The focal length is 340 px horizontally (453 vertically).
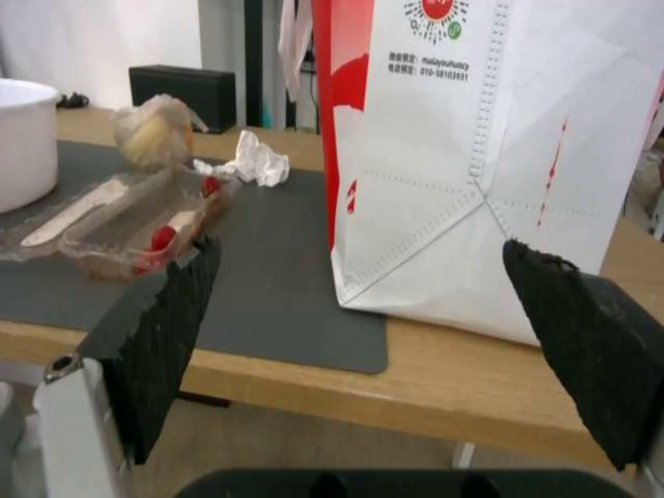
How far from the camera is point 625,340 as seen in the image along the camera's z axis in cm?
7.5

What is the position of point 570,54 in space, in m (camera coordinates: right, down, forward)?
(0.160, -0.097, 0.224)

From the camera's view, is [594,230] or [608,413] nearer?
[608,413]

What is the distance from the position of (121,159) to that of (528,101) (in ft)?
2.01

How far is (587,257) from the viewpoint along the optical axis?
0.26 m

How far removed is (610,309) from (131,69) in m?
0.89

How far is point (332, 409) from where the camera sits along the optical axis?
0.25 meters

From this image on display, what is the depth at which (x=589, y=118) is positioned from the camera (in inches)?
9.15

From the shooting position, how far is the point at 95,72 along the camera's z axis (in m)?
0.88

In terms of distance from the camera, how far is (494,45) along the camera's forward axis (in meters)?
0.23

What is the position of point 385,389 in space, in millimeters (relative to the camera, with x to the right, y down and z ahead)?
(39, 79, 248)

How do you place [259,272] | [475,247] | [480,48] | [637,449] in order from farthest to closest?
1. [259,272]
2. [475,247]
3. [480,48]
4. [637,449]

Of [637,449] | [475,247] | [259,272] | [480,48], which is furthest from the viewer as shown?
[259,272]

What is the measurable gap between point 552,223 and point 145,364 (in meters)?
0.28

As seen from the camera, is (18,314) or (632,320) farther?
(18,314)

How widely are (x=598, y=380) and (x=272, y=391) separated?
20.8 cm

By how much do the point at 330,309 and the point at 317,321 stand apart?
0.02 meters

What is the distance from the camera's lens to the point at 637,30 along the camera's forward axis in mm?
214

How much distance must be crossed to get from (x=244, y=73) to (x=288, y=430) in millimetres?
939

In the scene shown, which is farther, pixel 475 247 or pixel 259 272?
pixel 259 272

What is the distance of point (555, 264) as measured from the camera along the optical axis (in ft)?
0.33

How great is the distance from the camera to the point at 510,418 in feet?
0.82

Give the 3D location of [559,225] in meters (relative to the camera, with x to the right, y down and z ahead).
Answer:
(0.175, -0.013, 0.257)
